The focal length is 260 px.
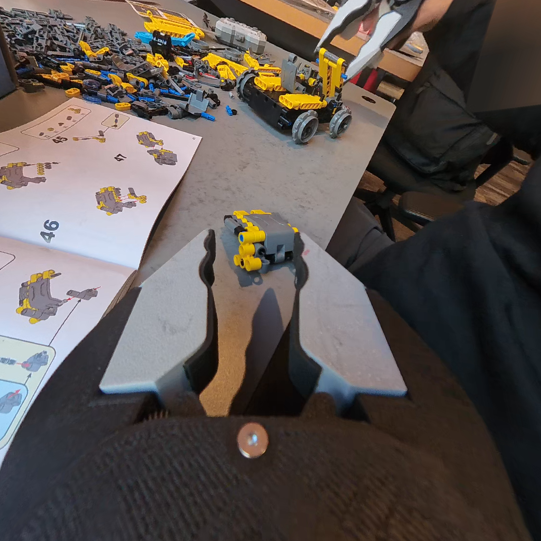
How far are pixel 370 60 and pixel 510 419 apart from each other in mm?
461

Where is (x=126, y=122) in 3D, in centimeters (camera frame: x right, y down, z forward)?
(-14.0, -14.4, 23.6)

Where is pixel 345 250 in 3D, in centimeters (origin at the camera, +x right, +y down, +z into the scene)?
(10.0, -2.9, 36.2)

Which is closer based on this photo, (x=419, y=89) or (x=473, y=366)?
(x=473, y=366)

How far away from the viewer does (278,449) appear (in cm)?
5.0

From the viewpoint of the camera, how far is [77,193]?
0.152 m

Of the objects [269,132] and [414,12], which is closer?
[269,132]

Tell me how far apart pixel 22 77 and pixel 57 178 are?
176mm

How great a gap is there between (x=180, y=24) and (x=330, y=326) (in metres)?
0.610

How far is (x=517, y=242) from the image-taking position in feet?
0.603

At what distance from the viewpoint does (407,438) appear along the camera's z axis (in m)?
0.057

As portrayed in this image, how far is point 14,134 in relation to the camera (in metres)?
0.174

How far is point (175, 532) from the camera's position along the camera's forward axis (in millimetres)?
41

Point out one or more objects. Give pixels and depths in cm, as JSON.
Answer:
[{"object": "open instruction booklet", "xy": [46, 216], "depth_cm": 13.9}, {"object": "grey table", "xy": [247, 162], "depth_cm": 26.4}]

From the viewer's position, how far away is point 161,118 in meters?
0.263

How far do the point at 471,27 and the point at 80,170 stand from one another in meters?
0.537

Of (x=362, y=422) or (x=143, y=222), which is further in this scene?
(x=143, y=222)

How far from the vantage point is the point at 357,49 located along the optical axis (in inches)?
23.34
